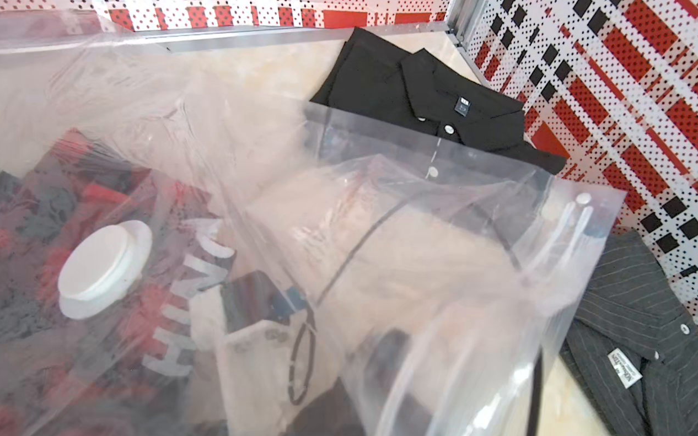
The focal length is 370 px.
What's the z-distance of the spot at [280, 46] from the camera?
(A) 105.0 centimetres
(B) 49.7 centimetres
(B) 49.7 centimetres
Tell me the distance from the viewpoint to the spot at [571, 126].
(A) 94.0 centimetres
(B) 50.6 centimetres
(B) 50.6 centimetres
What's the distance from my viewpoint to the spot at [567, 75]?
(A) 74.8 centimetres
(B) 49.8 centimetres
(B) 49.8 centimetres
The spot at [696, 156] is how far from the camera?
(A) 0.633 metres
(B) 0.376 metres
(B) 0.376 metres
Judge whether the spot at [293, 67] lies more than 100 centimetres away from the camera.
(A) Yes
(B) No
(B) No
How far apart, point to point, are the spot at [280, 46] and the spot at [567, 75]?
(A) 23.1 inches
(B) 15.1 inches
(B) 15.1 inches
